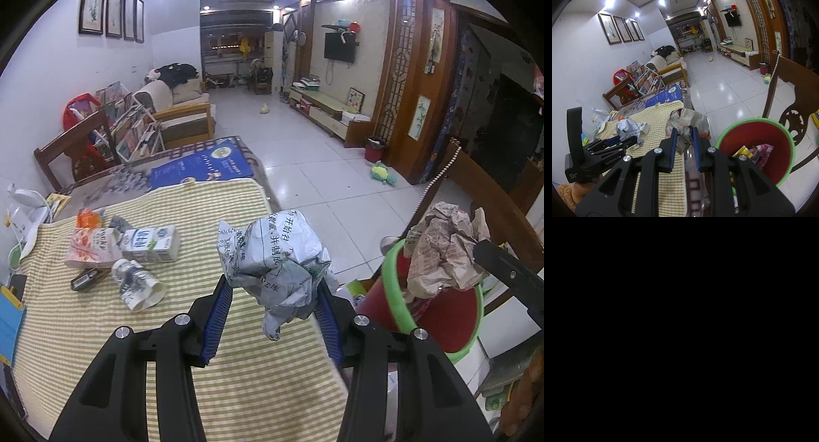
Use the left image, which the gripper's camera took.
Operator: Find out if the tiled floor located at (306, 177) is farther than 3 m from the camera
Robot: no
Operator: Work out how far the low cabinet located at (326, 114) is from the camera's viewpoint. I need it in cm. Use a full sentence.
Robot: The distance between the lens and the low cabinet located at (326, 114) is 241.6 cm.
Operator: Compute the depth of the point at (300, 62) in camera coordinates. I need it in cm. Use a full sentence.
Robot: Looking through the camera, the point at (300, 62) is about 303.4 cm away.
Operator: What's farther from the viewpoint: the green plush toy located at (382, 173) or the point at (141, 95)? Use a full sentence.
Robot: Comparing how far the green plush toy located at (382, 173) and the point at (141, 95) are from the camera, the farther is the green plush toy located at (382, 173).
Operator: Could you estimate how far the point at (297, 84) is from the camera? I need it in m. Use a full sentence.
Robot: The z-distance from the camera to the point at (297, 84) is 2.985 m.
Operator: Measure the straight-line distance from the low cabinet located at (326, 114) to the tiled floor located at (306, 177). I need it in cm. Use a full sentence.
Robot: The low cabinet located at (326, 114) and the tiled floor located at (306, 177) sit about 130.2 cm from each other.
